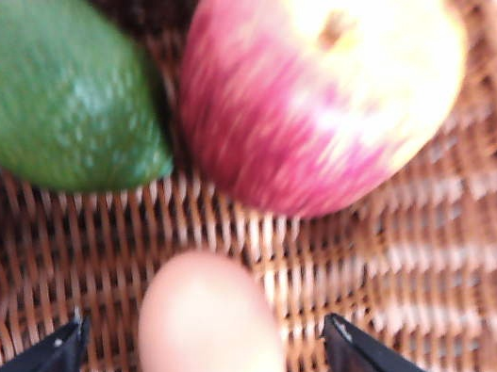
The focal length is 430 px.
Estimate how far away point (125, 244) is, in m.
0.15
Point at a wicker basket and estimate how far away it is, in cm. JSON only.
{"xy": [2, 256], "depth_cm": 14.5}
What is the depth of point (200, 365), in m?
0.12
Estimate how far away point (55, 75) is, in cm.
10.0
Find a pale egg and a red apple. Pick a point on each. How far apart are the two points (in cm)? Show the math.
Pale egg: pixel (213, 362), depth ≈ 11.5 cm
Red apple: pixel (309, 98), depth ≈ 8.9 cm
Difference in the image plane ≈ 6.6 cm
Depth difference = 11.5 - 8.9 = 2.6 cm
Distance = sqrt(difference in the image plane^2 + depth difference^2) = sqrt(6.6^2 + 2.6^2) = 7.1 cm
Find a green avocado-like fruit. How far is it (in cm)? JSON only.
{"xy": [38, 82], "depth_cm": 9.9}
